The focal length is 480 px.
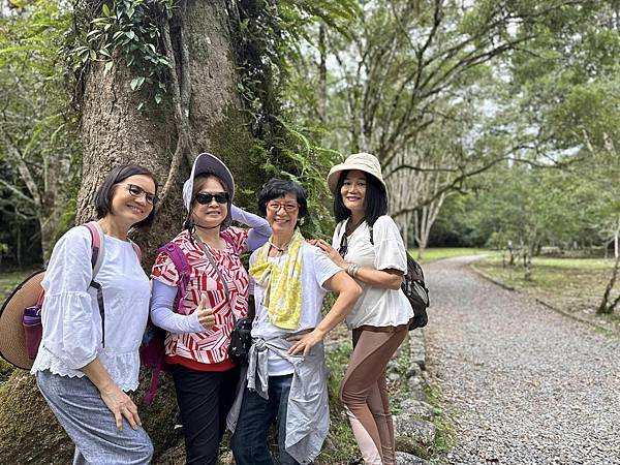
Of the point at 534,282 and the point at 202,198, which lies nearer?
the point at 202,198

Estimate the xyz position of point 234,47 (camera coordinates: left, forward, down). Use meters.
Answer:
(0.62, 3.91, -1.52)

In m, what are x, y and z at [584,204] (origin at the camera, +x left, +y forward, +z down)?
(-8.61, 14.96, -0.89)

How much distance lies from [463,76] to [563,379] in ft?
35.8

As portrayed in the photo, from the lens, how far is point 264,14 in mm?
4059

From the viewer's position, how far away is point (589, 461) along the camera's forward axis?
161 inches

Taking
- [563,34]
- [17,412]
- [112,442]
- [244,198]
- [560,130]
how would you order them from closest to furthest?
[112,442] → [17,412] → [244,198] → [563,34] → [560,130]

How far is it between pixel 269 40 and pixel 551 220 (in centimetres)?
1731

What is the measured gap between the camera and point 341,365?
663cm

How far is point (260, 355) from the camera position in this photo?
7.79 feet

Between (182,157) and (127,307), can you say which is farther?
(182,157)

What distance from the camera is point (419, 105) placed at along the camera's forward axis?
14.4 meters

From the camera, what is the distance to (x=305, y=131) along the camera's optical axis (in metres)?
4.45

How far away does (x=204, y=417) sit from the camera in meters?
2.31

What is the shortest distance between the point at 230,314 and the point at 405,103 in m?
12.8

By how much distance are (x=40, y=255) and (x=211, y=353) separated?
82.6 ft

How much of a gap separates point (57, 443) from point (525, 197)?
18960 millimetres

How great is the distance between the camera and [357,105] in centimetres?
1406

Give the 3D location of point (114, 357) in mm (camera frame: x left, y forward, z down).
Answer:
(835, 2033, 531)

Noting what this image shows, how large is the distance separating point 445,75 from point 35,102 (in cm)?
950

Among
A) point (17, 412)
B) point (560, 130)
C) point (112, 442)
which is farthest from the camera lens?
point (560, 130)

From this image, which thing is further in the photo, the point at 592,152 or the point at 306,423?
the point at 592,152

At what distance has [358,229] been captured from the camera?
288cm
